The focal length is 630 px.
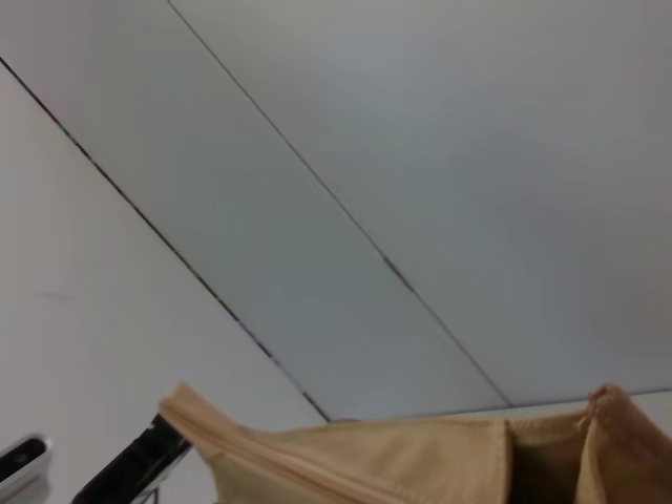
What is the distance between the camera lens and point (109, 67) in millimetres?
775

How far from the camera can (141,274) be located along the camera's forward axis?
0.94 m

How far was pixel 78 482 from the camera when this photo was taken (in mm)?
835

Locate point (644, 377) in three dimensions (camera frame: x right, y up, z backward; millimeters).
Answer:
(246, -102, -526)

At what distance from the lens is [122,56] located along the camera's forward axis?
0.74m

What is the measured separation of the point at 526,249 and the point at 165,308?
603 millimetres

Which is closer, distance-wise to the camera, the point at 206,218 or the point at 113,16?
the point at 113,16

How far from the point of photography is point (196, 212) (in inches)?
34.02

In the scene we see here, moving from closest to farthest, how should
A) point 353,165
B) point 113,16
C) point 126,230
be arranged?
point 353,165
point 113,16
point 126,230

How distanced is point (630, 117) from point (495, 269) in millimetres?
195

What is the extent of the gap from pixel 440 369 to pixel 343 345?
158mm

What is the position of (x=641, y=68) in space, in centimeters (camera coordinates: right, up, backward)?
(17.2, 10.7, -37.2)

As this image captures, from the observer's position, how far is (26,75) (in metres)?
0.92

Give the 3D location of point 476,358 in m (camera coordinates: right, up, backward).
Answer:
(0.138, -0.109, -0.663)

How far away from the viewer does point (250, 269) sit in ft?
2.85

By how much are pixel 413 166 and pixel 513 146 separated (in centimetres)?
10.4

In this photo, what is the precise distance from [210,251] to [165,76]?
280mm

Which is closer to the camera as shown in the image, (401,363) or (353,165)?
(353,165)

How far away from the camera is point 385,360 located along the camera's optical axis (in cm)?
78.8

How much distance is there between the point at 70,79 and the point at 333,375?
538 millimetres

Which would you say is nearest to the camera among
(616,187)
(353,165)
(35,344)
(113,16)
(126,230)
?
(616,187)

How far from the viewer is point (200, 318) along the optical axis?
0.97m

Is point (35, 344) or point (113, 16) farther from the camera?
point (35, 344)
